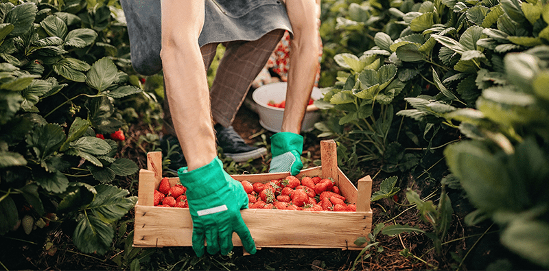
Prompt: From the image, estimate how long the wooden crate really is. (Unit: metres) Round it.
Response: Approx. 0.5 m

Prompt: Which sits closer to the camera, the green rubber glove seen at (215, 208) or the dark sneaker seen at (236, 145), in this frame?
Response: The green rubber glove

Prompt: Which object, the white plastic bowl seen at (277, 113) or the wooden crate, has more distance to the camera?
Response: The white plastic bowl

Prompt: Planning a pinch grasp: is the green rubber glove seen at (215, 208) narrower than the 0.2 m finger gap?
Response: Yes

